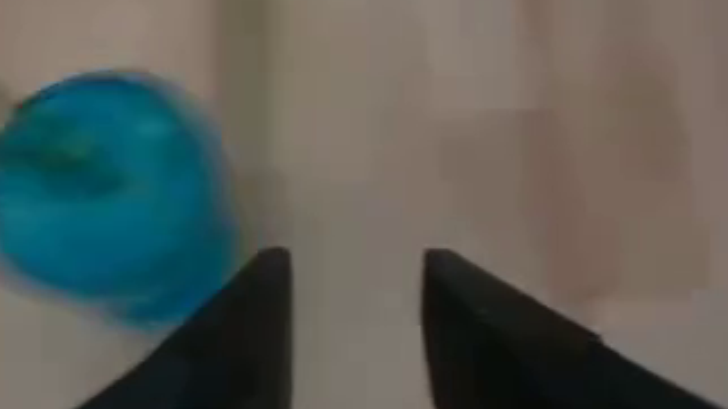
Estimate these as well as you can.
### The point at (21,398) vs the point at (652,35), which is nearer the lens?
point at (21,398)

### For this image, determine the depth of the point at (408,383). Measure in inches. Digits only.
10

### Camera distance of the point at (3,105)? Measure in inches. Digits only.
12

### How far is the point at (319,77) from where the picture was taken? Measure in inches. Digits only.
12

### Is it more than 1.9 inches from the camera to the point at (448,306)? Answer yes or no.
Yes

### Now find how far the point at (319,77) is from the point at (21,398). Measure in inches. Digits only.
7

### what is distance of the point at (75,197) to the camera
Measure in inches. Digits only.
8

### Using depth, how far is the point at (408,383) from the point at (448,306)? Measure in inches. Digits only.
7

